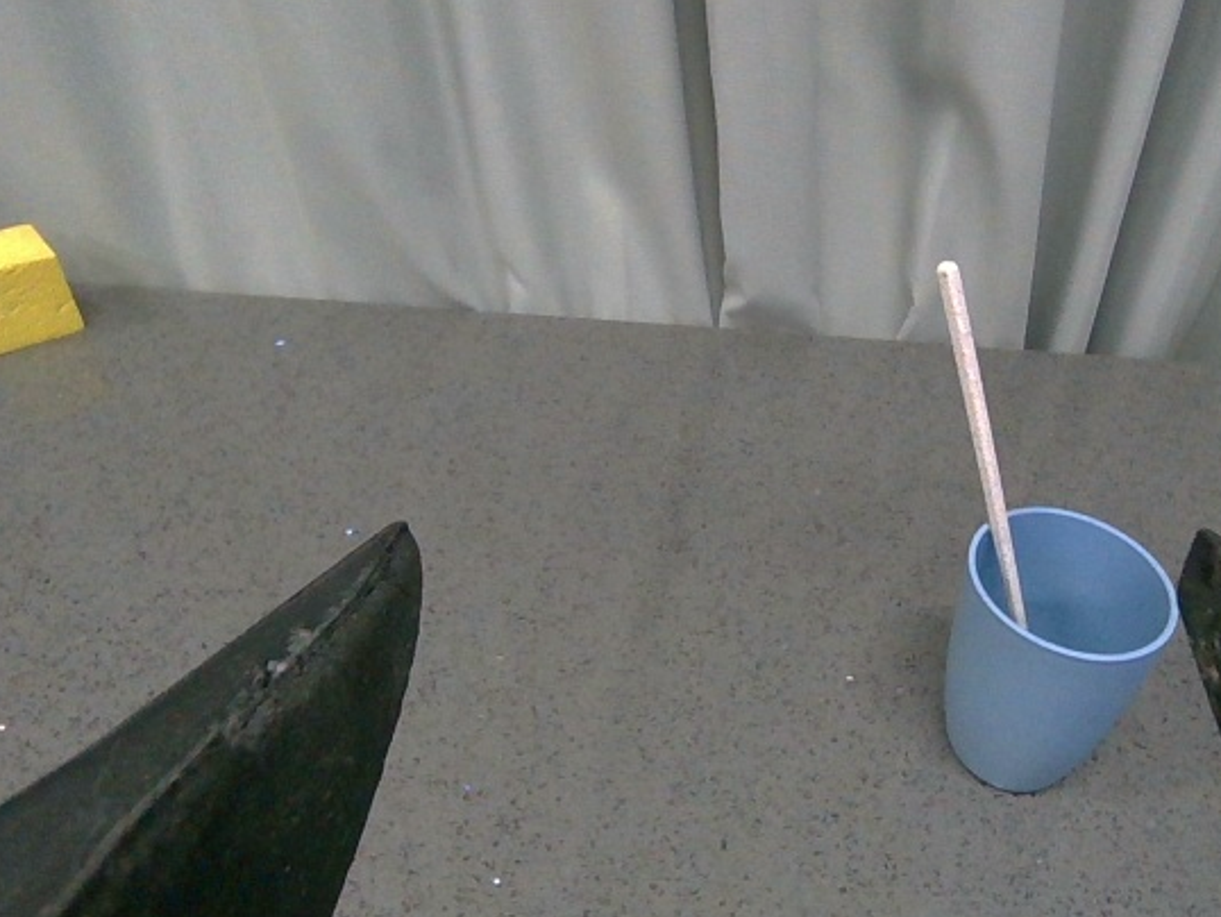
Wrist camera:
the yellow block distance to camera (centimeters): 60.4
the cup span across (centimeters): 7.0
camera depth of the cup (centimeters): 31.4
the chopstick camera range (centimeters): 33.0
the cup max extent (centimeters): 11.7
